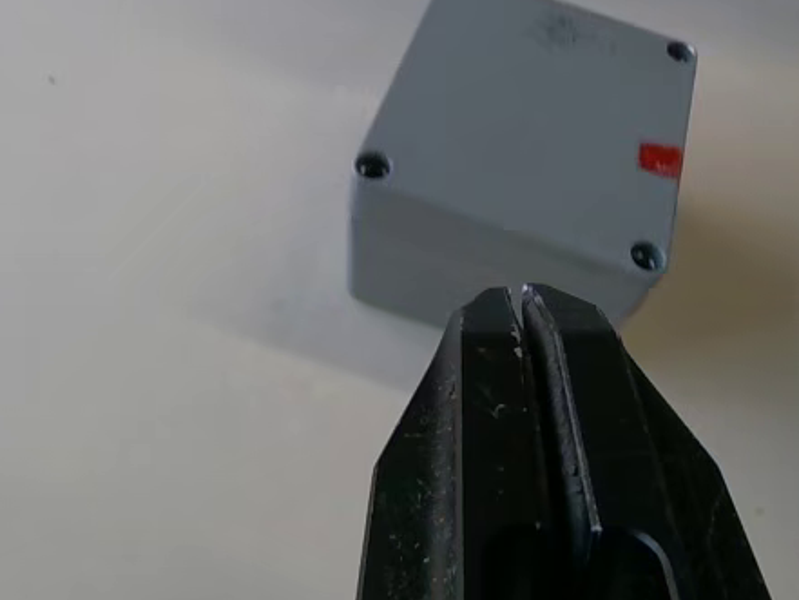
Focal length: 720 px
| camera range to the lid | 0.169 m |
| required jaw opening for the lid | 0.069 m |
